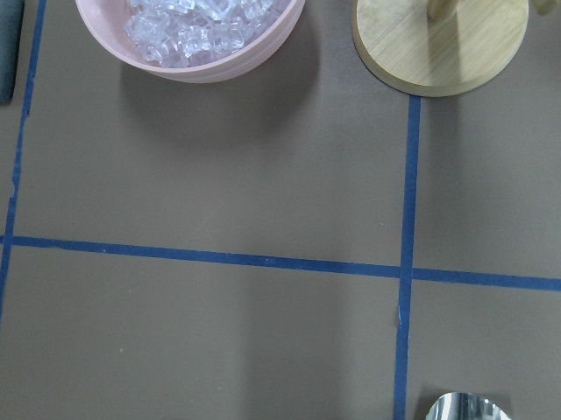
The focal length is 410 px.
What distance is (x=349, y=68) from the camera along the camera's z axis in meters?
0.38

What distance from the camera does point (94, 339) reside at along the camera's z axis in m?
0.40

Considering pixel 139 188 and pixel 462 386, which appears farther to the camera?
pixel 139 188

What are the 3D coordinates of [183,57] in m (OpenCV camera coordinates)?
(-0.084, -0.130, 0.346)

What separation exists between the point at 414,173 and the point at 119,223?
0.29 meters

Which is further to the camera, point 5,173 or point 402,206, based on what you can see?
point 5,173

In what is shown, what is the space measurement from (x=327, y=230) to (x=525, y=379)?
0.662ft

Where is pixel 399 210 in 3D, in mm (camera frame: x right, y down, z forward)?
(104, 2, 360)

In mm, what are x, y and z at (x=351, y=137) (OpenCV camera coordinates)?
(64, -65, 373)

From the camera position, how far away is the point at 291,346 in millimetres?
364

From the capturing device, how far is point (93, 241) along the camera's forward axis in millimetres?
407

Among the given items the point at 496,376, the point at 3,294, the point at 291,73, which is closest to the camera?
the point at 496,376

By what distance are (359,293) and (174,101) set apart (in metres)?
0.26

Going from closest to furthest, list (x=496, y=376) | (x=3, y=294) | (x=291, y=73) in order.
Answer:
(x=496, y=376), (x=291, y=73), (x=3, y=294)

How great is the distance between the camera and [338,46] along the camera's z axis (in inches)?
15.13

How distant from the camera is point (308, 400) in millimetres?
357

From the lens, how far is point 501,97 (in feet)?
1.16

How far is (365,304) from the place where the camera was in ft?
1.17

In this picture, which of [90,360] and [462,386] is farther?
[90,360]

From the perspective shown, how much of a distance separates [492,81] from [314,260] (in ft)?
0.73

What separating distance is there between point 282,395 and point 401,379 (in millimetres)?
104

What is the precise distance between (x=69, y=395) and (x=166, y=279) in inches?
5.93

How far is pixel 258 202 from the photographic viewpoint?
382 mm
